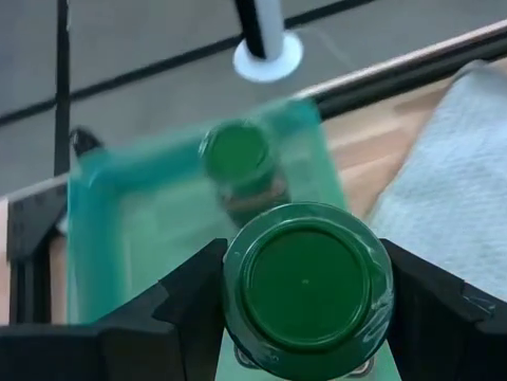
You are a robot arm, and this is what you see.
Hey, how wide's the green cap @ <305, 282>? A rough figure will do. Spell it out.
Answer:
Three centimetres
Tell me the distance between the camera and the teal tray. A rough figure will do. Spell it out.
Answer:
Thirty centimetres
